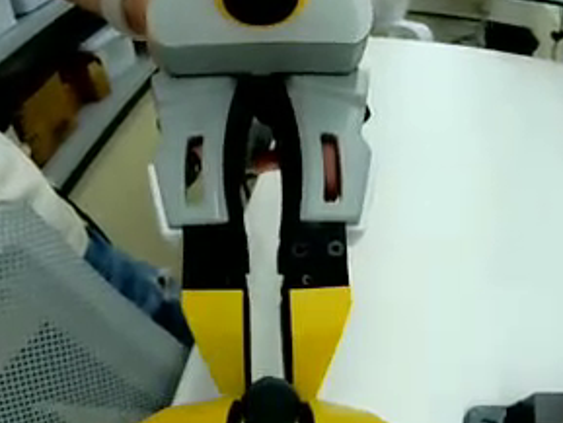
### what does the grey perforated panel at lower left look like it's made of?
Mesh, probably plastic or metal

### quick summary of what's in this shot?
A grey and black robot gripper with yellow fingertips over a white table, with a grey mesh panel, someone's blue jeans and shelving off to the left.

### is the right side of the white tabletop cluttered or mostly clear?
It's mostly clear, with just a dark grey object near the bottom corner.

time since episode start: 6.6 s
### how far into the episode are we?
6.6 s

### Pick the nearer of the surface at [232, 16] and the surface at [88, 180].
the surface at [232, 16]

